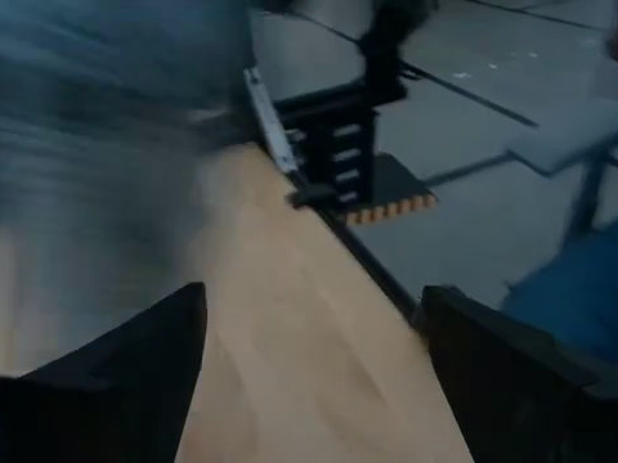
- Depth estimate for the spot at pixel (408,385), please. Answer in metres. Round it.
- Approx. 0.32 meters.
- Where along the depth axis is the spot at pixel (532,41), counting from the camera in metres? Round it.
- Approx. 3.33 meters.
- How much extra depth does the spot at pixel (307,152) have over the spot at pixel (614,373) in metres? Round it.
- Approx. 0.63 meters.
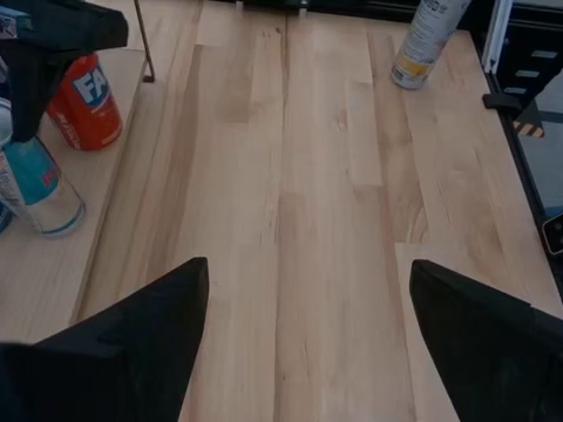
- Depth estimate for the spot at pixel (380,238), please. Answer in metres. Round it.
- Approx. 0.46 meters.
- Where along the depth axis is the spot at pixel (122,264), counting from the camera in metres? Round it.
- Approx. 0.40 meters.
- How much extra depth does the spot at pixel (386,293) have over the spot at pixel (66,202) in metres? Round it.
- Approx. 0.08 meters.
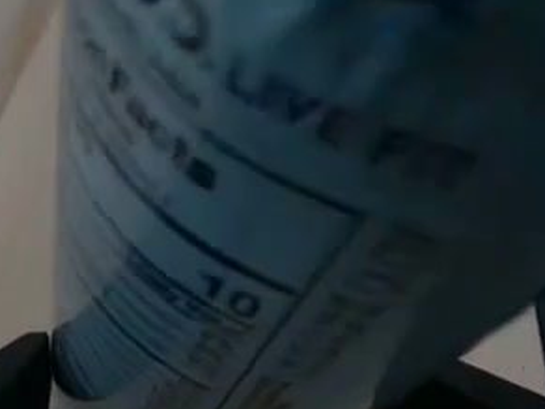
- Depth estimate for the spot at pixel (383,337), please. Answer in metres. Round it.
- Approx. 0.06 meters.
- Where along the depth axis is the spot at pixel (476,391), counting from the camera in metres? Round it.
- Approx. 0.08 meters.
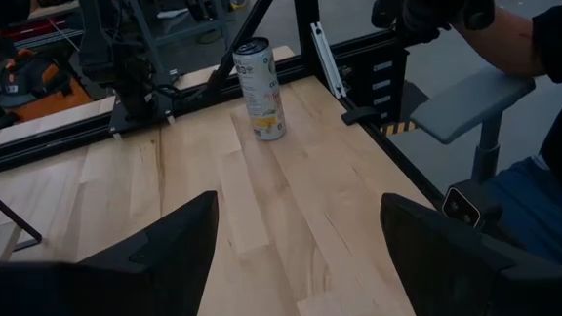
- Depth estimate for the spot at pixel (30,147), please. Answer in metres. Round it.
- Approx. 0.62 meters.
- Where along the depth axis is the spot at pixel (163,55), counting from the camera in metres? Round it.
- Approx. 2.95 meters.
